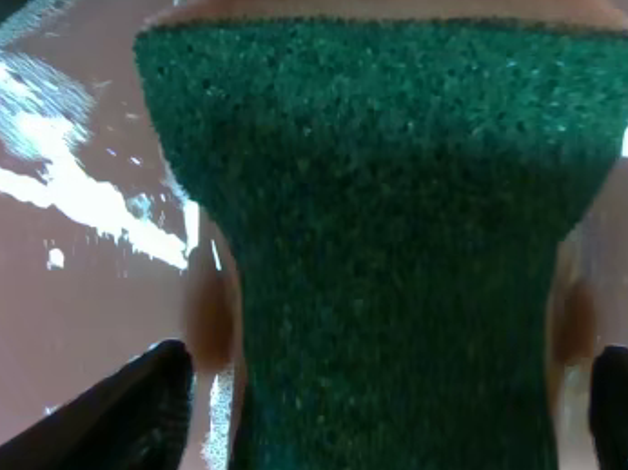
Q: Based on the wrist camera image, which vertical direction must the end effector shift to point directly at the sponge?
up

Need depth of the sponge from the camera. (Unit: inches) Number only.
2.8

